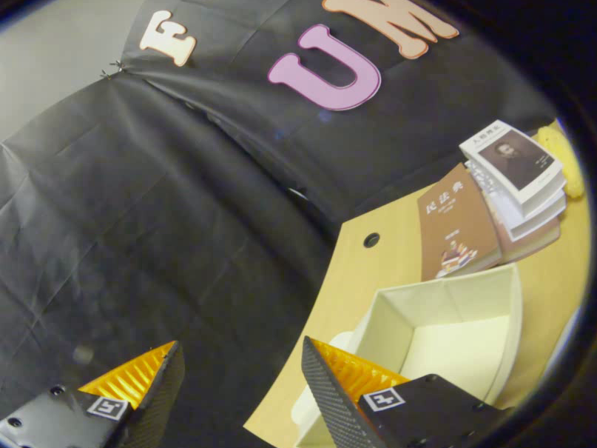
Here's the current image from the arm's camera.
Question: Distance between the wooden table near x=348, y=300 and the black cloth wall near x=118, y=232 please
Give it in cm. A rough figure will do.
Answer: 71 centimeters

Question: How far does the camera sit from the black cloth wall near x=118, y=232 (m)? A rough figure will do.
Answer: 0.59 meters

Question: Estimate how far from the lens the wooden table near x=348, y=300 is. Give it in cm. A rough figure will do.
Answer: 62 centimeters

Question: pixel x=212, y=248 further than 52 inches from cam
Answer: no

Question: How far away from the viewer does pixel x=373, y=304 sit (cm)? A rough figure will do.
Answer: 29 centimeters

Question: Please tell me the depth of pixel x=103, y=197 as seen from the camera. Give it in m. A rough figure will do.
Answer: 0.59 meters

